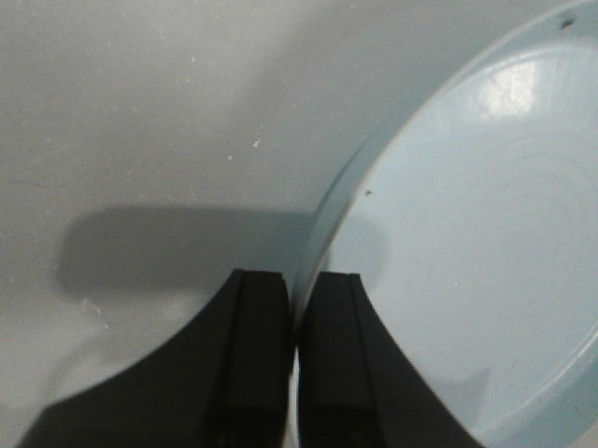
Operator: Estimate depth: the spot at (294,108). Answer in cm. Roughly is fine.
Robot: About 12 centimetres.
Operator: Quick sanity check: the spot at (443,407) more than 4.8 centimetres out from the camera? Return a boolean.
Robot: True
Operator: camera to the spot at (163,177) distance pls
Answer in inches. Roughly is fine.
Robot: About 5 inches.
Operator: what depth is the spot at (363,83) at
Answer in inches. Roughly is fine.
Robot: About 5 inches.
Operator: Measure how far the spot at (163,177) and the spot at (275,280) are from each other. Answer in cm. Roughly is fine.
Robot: About 4 centimetres.
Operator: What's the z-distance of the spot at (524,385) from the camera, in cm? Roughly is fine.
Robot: About 19 centimetres.
